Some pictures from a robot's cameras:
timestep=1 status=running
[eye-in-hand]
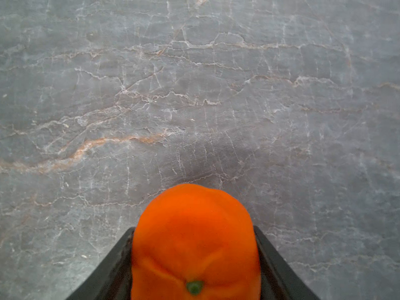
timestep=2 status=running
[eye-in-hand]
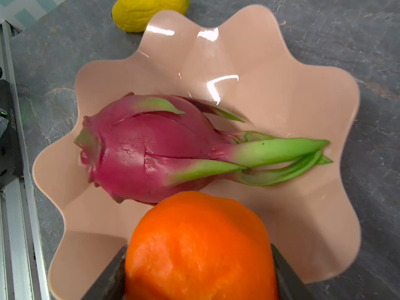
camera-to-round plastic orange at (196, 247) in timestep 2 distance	0.074 meters
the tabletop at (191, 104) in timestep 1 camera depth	0.160 meters
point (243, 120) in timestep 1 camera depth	0.158 meters
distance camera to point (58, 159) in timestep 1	0.145 meters
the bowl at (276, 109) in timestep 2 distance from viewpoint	0.186 meters
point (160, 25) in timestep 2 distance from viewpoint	0.210 meters
